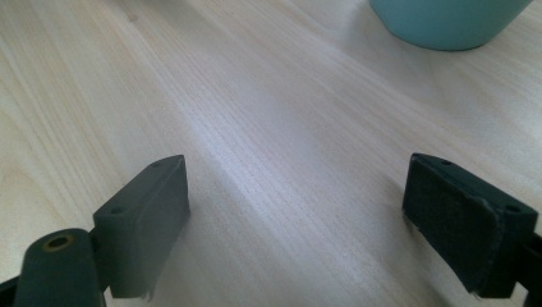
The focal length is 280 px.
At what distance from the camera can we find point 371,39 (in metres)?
0.15

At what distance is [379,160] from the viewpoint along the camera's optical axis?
111 millimetres

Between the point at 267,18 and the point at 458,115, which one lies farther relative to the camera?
the point at 267,18

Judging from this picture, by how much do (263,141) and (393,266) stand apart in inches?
2.59

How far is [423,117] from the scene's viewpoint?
121 millimetres

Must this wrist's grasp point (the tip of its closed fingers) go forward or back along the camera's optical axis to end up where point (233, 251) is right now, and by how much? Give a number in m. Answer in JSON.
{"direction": "back", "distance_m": 0.018}

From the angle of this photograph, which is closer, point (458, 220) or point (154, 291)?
point (458, 220)

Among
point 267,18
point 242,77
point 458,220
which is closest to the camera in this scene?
point 458,220

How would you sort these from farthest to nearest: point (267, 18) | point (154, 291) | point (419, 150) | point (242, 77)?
point (267, 18) > point (242, 77) > point (419, 150) > point (154, 291)

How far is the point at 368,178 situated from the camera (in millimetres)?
107

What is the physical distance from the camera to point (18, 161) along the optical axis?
0.11 meters

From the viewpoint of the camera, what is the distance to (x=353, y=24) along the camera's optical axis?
0.497 feet

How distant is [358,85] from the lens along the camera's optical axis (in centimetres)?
13.1

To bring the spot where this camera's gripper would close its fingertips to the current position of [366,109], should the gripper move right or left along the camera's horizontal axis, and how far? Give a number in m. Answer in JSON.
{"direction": "right", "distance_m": 0.034}

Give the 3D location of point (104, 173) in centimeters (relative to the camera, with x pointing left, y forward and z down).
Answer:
(6.6, 11.0, 0.8)

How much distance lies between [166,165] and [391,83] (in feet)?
0.35

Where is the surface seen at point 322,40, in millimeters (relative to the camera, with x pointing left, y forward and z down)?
(-27, 146, -59)

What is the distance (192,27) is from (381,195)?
0.426 feet

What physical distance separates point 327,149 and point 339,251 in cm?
4.0

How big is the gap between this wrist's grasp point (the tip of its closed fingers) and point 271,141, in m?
0.01

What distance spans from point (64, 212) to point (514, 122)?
18.6 centimetres

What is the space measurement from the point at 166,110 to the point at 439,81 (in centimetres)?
12.8

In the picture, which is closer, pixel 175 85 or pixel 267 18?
pixel 175 85

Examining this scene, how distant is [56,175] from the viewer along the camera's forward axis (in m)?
0.11

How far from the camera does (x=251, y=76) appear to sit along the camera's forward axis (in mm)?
134

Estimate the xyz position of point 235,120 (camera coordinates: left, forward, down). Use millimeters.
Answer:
(15, 122, -14)

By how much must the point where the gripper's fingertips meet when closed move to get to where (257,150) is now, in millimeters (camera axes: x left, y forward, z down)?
(14, 2, -8)
